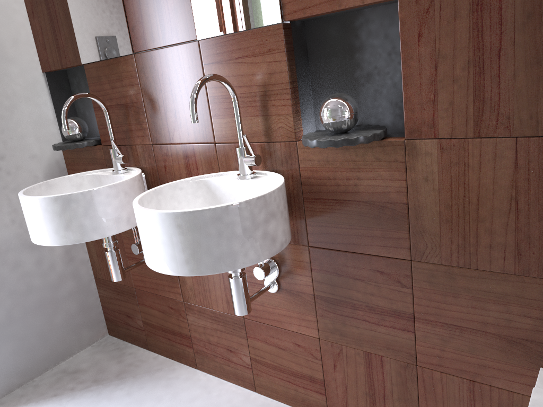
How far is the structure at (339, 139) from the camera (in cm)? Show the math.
Opposite edges: (302, 142), (386, 131)
True size ≈ 22.3 cm
Size in the image = √((386 - 302)² + (142 - 131)²) = 85 px
Focal length ≈ 470 px
Distance = focal length × true size / size in the image = 470 × 22.3 / 85 = 123.3 cm
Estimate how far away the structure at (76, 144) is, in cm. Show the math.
Opposite edges: (52, 147), (100, 140)
True size ≈ 20.6 cm
Size in the image = √((100 - 52)² + (147 - 140)²) = 49 px
Distance = focal length × true size / size in the image = 470 × 20.6 / 49 = 197.6 cm
